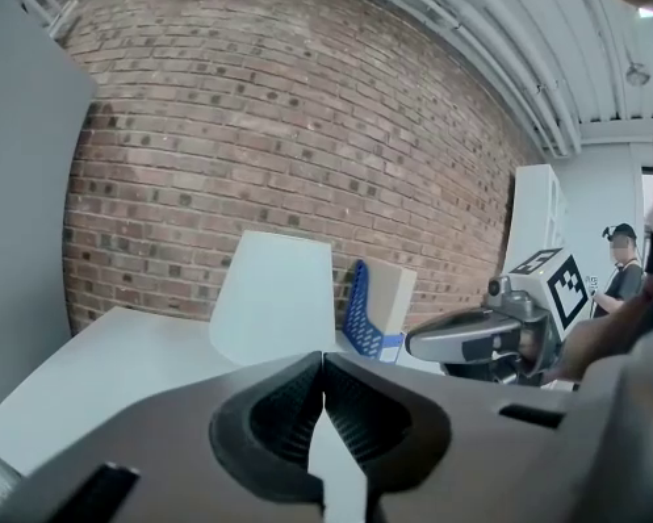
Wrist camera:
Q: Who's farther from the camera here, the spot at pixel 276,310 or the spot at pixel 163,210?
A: spot at pixel 163,210
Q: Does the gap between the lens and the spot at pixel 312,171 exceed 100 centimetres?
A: nope
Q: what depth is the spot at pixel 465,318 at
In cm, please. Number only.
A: 18.5
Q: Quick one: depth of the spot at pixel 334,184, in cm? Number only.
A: 67.8
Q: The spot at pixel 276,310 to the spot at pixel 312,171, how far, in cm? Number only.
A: 54.8
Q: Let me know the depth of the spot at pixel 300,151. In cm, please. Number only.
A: 61.4
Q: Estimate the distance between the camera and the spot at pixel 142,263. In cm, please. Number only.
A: 50.7
